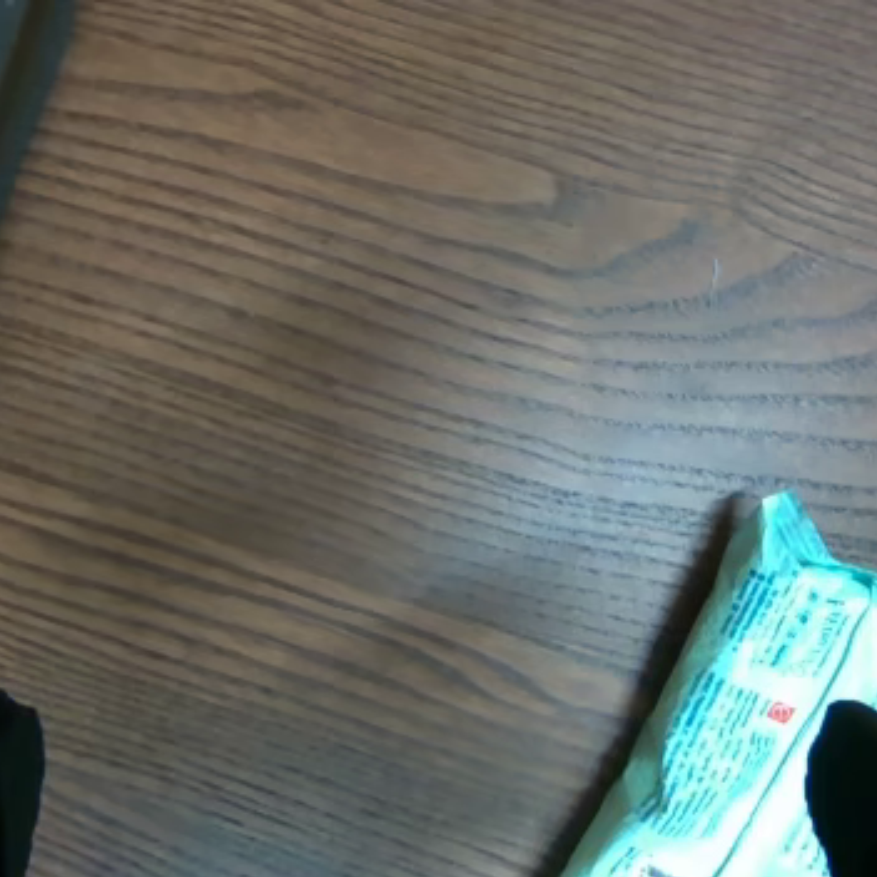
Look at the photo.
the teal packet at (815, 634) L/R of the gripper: right
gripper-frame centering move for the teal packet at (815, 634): right 0.091 meters, down 0.046 meters
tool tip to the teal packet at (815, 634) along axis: 0.076 meters
